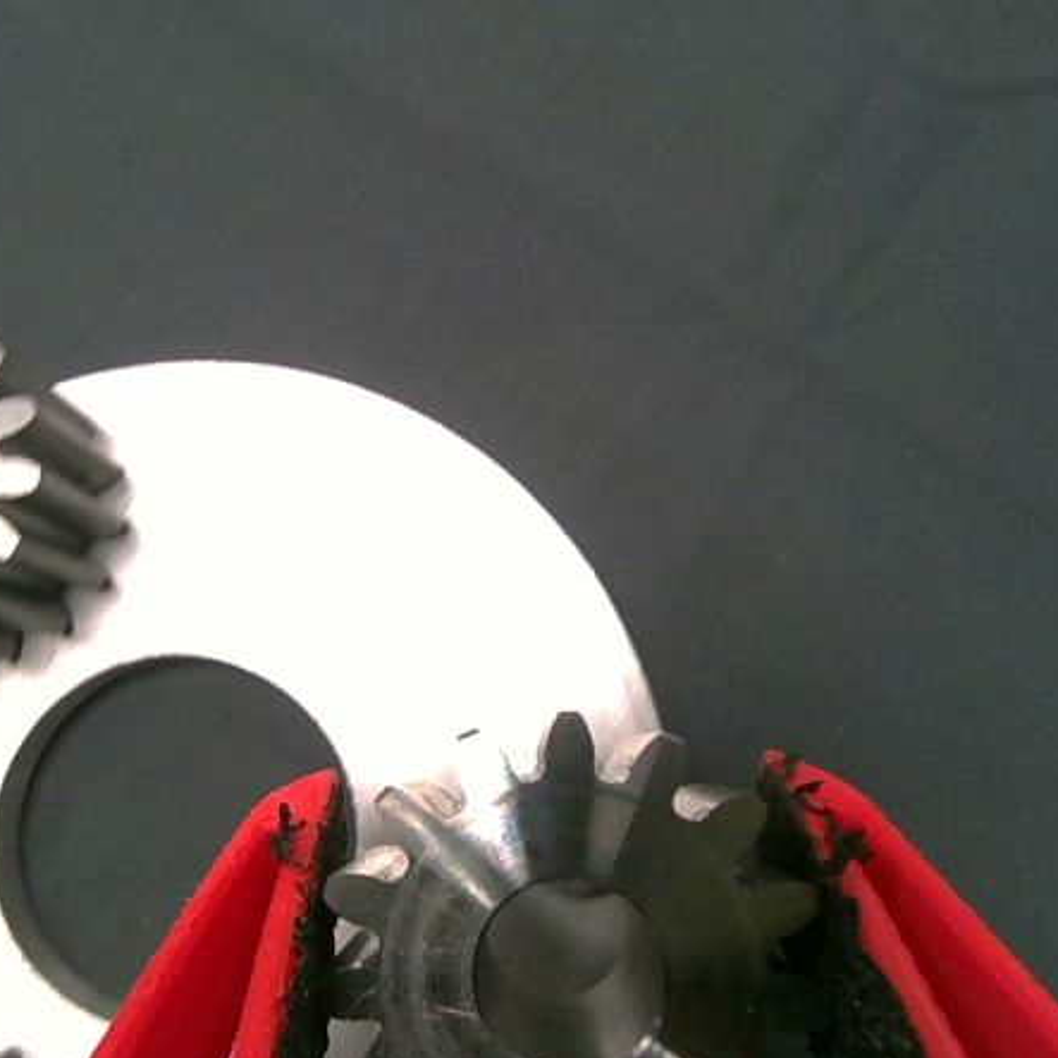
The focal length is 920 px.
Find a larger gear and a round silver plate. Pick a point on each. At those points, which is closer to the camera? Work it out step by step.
Larger gear: pixel (617, 977), depth ≈ 7.4 cm
Round silver plate: pixel (325, 543), depth ≈ 13.5 cm
Comparison: 7.4 < 13.5
Answer: larger gear
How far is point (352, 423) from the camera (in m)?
0.139
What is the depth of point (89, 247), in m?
0.151
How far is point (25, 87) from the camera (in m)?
0.156
